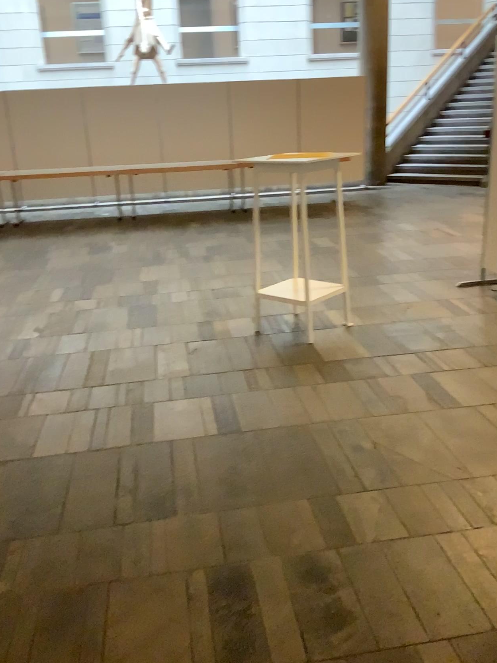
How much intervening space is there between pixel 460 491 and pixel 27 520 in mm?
1703

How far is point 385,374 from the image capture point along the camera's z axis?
3.64 m

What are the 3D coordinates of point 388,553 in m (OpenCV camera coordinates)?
(0.48, 0.77, 2.21)

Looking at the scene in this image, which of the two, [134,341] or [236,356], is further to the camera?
[134,341]

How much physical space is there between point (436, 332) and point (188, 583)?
2677 millimetres

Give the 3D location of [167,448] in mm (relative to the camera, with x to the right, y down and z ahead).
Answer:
(-374, 546, 2973)

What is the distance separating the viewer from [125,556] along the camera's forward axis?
2280 mm

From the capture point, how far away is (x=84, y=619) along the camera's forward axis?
201 centimetres

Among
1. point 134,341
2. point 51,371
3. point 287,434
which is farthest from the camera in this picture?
point 134,341

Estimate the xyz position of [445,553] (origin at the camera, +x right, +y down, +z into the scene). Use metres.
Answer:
(0.68, 0.76, 2.19)

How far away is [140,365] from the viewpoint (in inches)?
157

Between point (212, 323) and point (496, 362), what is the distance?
6.50 feet

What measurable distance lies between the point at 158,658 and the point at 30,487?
1.13 meters

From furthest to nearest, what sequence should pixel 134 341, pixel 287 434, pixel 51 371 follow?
pixel 134 341 > pixel 51 371 > pixel 287 434

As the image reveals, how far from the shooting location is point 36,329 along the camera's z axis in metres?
4.73

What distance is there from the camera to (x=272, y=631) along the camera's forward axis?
1.92 metres

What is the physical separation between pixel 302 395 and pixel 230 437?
565mm

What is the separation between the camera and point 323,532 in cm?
234

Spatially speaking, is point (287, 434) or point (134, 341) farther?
point (134, 341)

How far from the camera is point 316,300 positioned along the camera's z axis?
16.2 ft

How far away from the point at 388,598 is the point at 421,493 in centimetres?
60

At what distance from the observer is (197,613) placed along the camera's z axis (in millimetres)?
2005
